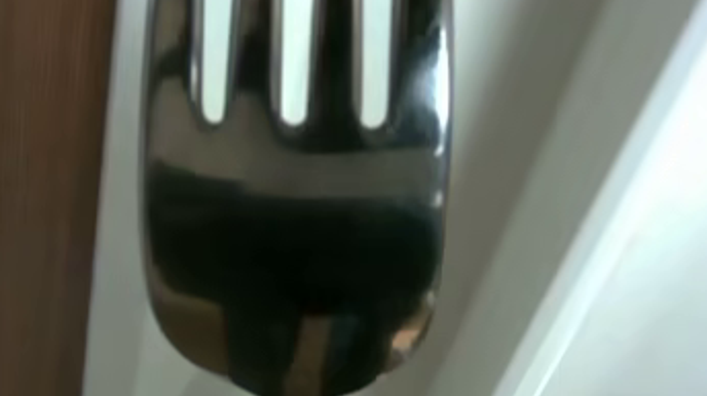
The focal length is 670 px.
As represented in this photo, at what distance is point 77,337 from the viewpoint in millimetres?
288

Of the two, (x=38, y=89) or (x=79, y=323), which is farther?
(x=79, y=323)

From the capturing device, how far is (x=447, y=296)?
20.8cm

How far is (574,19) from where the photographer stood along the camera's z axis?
0.556ft

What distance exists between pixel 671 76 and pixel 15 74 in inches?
8.58

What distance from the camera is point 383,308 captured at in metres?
0.083

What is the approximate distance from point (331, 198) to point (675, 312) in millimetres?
149

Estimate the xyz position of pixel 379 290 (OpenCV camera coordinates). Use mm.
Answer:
(3, 11, 83)

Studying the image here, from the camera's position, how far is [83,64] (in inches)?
9.05

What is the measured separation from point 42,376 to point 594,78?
277 mm

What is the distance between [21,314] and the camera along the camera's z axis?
0.971 feet

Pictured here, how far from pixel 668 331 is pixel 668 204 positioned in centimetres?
3.9

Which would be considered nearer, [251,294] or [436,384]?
[251,294]

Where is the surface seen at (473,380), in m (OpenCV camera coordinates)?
(0.036, 0.056, 0.209)

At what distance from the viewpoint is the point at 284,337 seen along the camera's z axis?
0.084 m

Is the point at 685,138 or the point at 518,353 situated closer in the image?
the point at 685,138

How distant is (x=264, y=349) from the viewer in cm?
8.4

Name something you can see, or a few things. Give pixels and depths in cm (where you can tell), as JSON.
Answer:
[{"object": "fork", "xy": [294, 146]}, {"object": "tray", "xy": [705, 249], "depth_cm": 18.5}]
